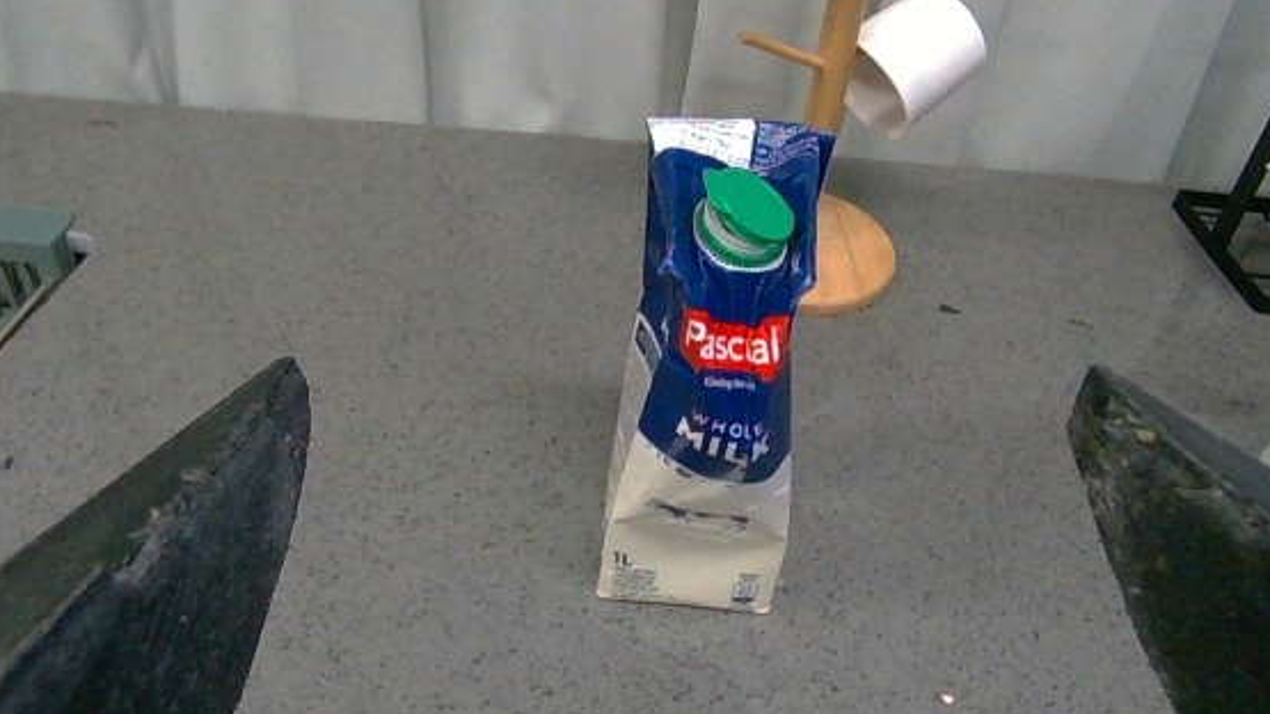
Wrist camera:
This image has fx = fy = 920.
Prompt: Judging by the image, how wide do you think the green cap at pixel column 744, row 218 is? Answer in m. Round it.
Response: Maybe 0.03 meters.

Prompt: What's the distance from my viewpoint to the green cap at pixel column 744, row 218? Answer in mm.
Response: Depth: 288 millimeters.

